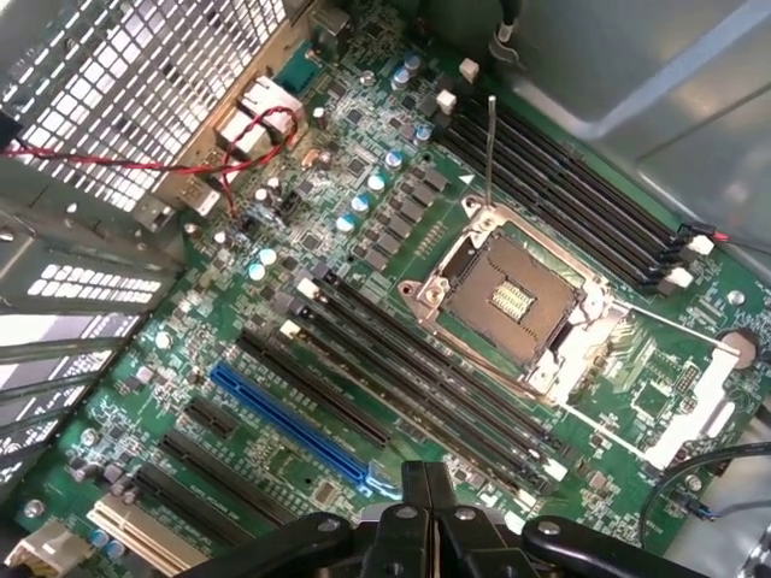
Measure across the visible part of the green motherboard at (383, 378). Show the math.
Physical span ≈ 27.5 cm
Opposite edges: (186, 254), (636, 539)
Span in the image = √((636 − 186)² + (539 − 254)²) = 533 px
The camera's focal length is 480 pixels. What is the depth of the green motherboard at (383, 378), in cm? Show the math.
Distance from the camera = focal length × physical span ÷ span in the image = 480 × 27.5 ÷ 533 = 24.8 cm
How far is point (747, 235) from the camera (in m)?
0.235
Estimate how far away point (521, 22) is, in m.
0.214
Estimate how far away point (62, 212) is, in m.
0.163
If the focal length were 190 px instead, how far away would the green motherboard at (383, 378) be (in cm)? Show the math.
Distance from the camera = focal length × physical span ÷ span in the image = 190 × 27.5 ÷ 533 = 9.8 cm
